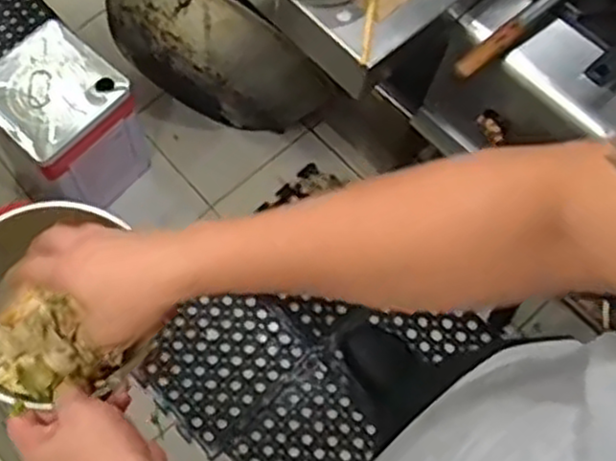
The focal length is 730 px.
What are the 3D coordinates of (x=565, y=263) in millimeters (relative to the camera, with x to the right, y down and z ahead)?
(133, 15, 420)

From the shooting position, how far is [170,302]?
0.48m

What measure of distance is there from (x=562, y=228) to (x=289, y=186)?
1250mm

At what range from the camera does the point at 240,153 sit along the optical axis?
5.442ft

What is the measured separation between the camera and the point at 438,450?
47.6cm

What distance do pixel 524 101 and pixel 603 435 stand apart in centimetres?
73.3

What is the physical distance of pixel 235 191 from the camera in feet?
5.38

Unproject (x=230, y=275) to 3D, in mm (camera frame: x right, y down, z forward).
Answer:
(-52, 28, 477)

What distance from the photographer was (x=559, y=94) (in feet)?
3.19

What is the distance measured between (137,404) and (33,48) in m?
0.73

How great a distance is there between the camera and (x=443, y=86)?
1.14m

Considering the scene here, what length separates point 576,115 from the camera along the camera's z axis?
97.7 centimetres

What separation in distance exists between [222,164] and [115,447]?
3.923 feet

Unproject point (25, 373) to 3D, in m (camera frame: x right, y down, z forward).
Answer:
(-0.222, 0.112, 0.561)

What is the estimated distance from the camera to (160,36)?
124.2 centimetres

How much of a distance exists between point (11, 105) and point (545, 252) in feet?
3.68

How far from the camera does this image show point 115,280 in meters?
0.48
